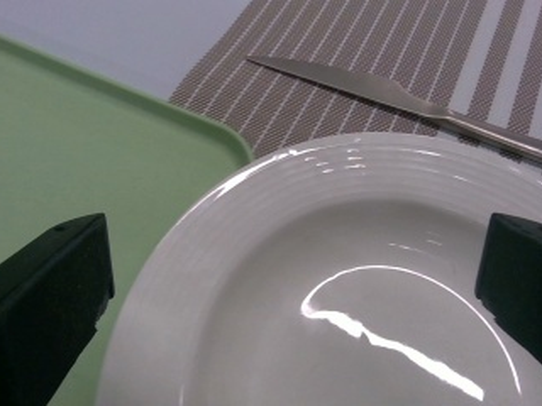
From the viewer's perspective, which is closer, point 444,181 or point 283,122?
point 444,181

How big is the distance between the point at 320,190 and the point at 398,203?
0.04 meters

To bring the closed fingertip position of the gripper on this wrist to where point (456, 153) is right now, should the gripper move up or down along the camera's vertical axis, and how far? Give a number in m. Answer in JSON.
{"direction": "up", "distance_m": 0.029}

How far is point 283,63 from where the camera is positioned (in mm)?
238

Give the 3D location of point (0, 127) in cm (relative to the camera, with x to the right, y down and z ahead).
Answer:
(-16.4, -4.6, 21.7)

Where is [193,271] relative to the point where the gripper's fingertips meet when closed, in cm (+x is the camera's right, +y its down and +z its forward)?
(-3.6, 2.1, 3.4)

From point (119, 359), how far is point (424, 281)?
130 millimetres

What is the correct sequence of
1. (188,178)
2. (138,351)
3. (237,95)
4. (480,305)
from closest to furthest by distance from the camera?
(138,351)
(480,305)
(188,178)
(237,95)

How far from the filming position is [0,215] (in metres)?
0.19

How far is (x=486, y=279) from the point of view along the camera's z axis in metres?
0.09

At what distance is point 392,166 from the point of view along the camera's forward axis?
6.59 inches

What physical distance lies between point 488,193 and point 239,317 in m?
0.12

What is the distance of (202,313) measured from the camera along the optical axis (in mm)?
143

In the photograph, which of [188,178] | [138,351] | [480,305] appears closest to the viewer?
[138,351]

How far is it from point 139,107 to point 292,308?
0.15m

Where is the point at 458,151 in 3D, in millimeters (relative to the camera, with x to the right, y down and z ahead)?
(84, -23, 167)

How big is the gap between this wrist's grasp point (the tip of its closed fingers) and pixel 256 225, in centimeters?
4.6

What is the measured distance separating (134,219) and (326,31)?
0.18 metres

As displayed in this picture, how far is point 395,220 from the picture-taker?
16.8cm

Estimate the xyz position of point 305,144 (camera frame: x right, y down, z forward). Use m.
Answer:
(0.016, -0.027, 0.169)

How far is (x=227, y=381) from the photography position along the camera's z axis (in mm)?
144

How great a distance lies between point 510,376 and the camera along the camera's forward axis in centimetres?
15.1

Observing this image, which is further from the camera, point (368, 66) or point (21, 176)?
point (368, 66)

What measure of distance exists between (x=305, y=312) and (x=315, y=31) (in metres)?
0.19

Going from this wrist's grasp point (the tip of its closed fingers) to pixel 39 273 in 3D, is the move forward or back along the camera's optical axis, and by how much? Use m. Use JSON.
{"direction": "back", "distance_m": 0.051}

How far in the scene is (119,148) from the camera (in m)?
0.21

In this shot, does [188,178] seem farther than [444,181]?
Yes
